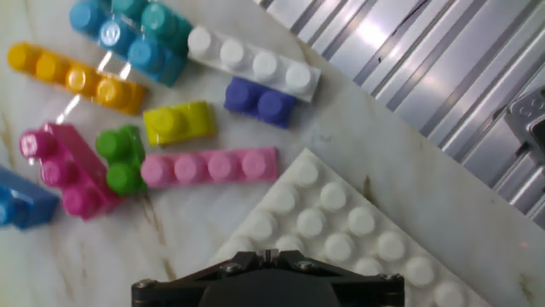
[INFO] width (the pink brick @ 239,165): 3.1 cm.
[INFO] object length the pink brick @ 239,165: 12.4 cm.
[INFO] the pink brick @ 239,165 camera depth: 35.6 cm.
